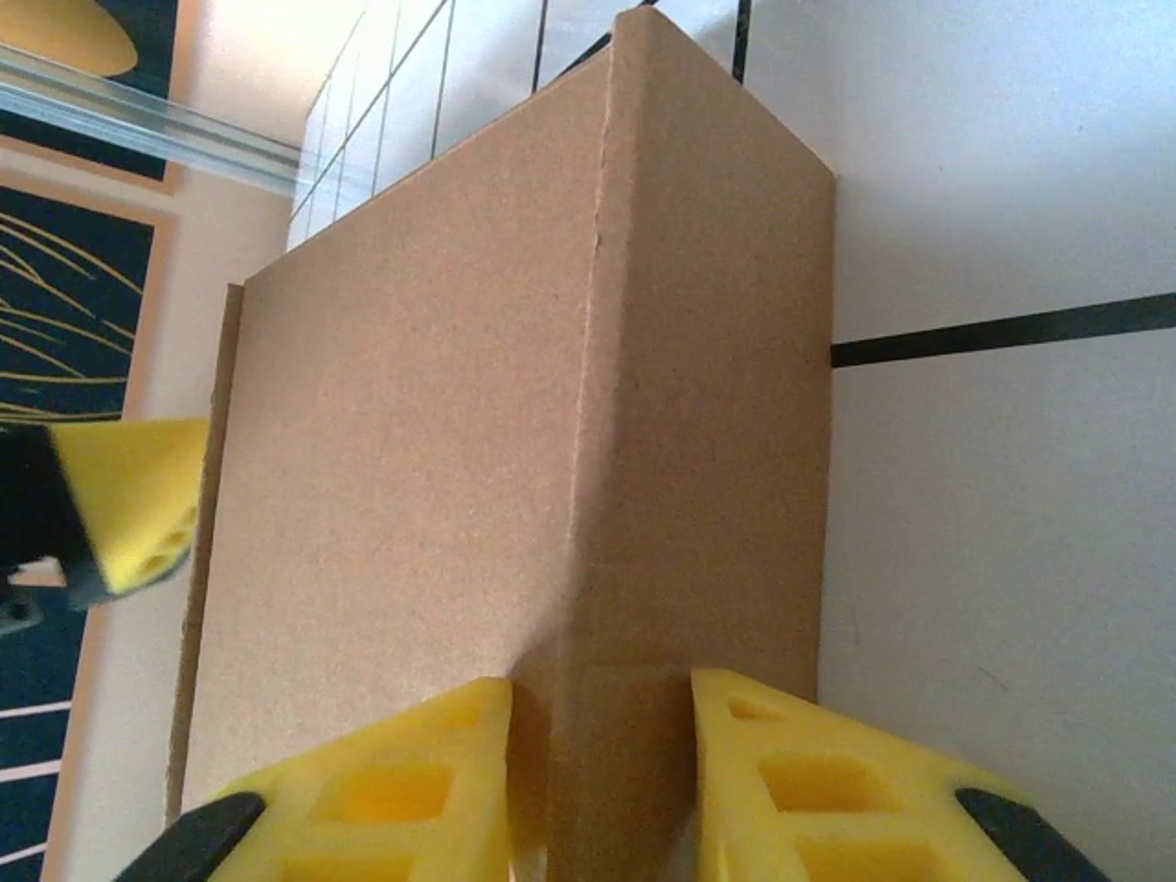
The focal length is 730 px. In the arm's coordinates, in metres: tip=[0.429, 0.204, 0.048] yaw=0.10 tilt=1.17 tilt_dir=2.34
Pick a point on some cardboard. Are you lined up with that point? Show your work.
Cardboard: pixel (528, 436)
Where the gripper would land if lowered vertically: (804, 711)
Error right in the image ≈ 0.004 m
Error up in the image ≈ 0.035 m
Image right, in the arm's axes = (cos(yaw), sin(yaw)) = (cos(0.10), sin(0.10)) = (0.995, 0.100)
Image up, in the arm's axes = (-sin(yaw), cos(yaw)) = (-0.100, 0.995)
Move = error right · image right + error up · image up = 0.004 · (0.995, 0.100) + 0.035 · (-0.100, 0.995) = (0.000, 0.035) m
Goal = tip + move = (0.429, 0.204) + (0.000, 0.035) = (0.429, 0.239) m
Distance to move = √(0.000² + 0.035²) = 0.035 m
Lined up (within 0.02 m)? 0.035 ≥ 0.02, so no
